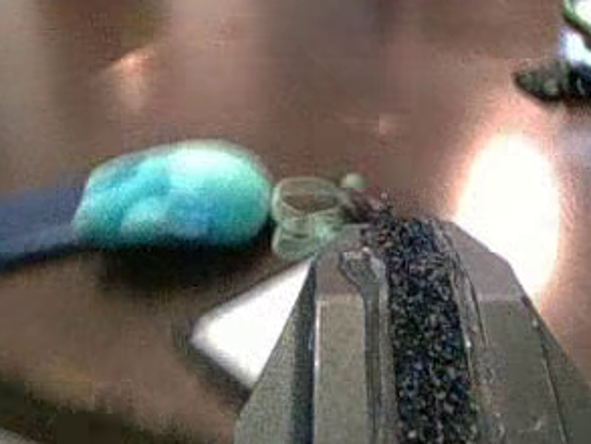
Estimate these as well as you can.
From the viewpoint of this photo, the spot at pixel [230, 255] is 37.3 centimeters away.
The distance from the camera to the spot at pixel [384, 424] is 7.4 centimeters.
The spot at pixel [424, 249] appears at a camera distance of 9.4 centimeters.
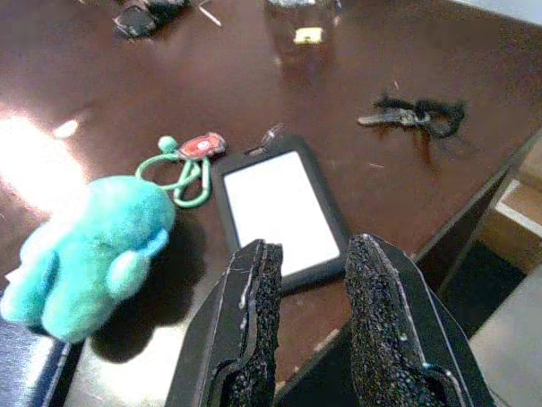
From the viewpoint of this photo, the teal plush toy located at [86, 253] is 16.5 centimeters away.
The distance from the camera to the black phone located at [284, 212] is 20.5 centimeters.
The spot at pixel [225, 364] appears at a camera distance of 6.4 centimeters.
